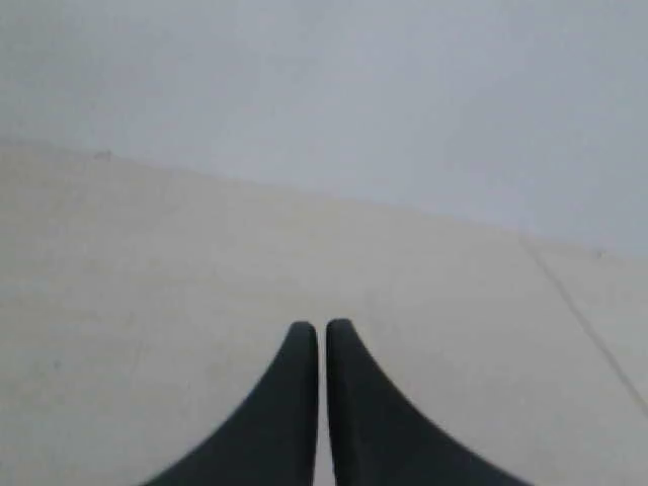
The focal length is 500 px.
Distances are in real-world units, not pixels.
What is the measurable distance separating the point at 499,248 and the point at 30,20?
66.6 cm

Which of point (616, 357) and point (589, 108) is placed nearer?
point (616, 357)

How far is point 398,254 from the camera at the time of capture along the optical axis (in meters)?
0.63

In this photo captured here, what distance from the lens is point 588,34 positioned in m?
0.61

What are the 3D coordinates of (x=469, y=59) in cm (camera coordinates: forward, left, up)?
(62.2, -18.2, 20.1)

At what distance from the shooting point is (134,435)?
1.069 feet

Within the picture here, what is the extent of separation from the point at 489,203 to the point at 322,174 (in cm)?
24.2

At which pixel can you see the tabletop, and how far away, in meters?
[577,305], 0.608 meters

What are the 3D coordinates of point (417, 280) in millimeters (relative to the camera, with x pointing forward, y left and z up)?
(580, -110, -69)

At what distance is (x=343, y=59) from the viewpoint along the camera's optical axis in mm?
621

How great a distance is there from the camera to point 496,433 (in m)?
0.40

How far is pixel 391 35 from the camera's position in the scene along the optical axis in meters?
0.61

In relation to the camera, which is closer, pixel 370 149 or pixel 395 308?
pixel 395 308

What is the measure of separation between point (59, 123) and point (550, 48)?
0.62m

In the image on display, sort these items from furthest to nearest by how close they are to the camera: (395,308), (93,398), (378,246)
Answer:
(378,246) > (395,308) > (93,398)

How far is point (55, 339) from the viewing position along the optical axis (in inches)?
15.09

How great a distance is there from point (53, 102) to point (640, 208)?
2.656 ft

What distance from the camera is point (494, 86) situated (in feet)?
2.09
